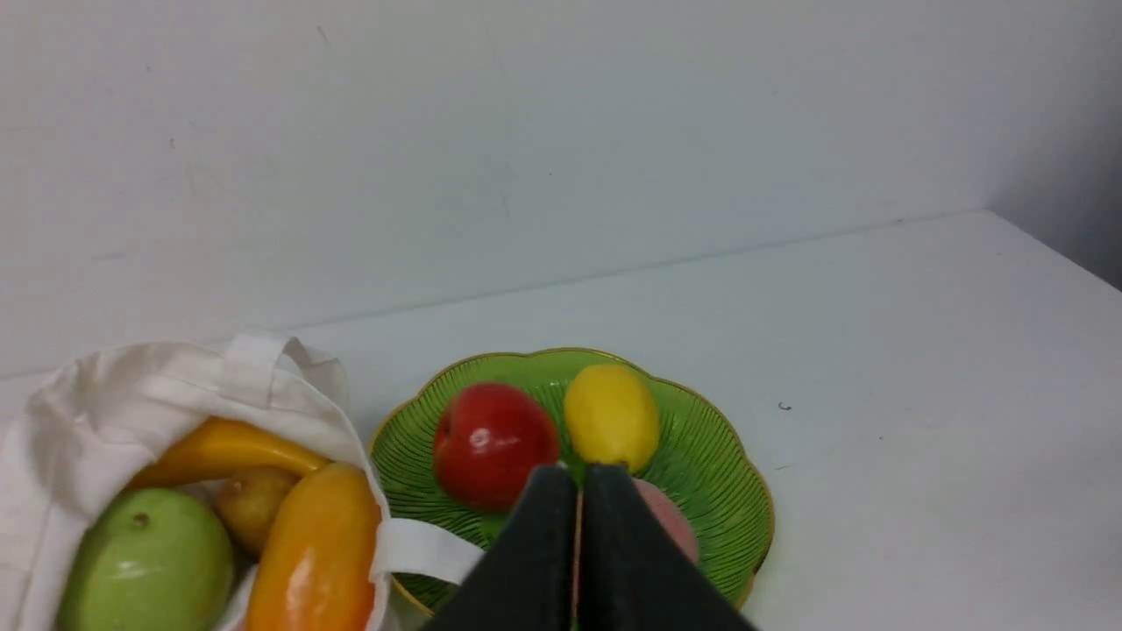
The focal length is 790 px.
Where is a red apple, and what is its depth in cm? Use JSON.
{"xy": [492, 443], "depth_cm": 45.8}
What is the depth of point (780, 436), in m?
0.618
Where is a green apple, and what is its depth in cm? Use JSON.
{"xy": [150, 562], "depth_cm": 36.2}
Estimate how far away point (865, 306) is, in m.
0.776
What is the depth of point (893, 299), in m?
0.790
